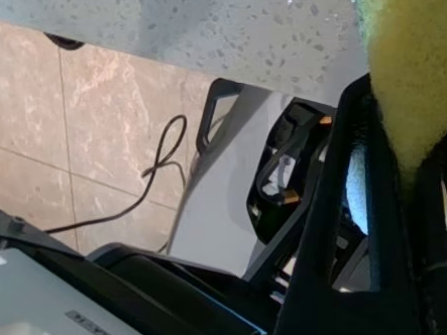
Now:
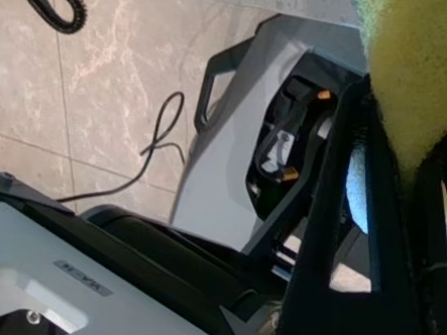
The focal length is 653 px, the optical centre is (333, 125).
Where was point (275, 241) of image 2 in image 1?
[276, 267]
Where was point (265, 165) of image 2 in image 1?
[266, 188]
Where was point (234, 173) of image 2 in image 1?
[235, 194]
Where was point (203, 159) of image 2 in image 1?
[204, 180]
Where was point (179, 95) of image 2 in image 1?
[181, 118]
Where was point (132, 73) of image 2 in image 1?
[134, 89]
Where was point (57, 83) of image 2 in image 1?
[58, 97]
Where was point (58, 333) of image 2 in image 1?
out of view
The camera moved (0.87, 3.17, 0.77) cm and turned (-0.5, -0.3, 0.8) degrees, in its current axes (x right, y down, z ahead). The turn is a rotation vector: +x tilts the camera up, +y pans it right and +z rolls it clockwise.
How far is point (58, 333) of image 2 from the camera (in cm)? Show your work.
Match in image 1: out of view, so can't triangulate
Estimated depth ≈ 42.5 cm
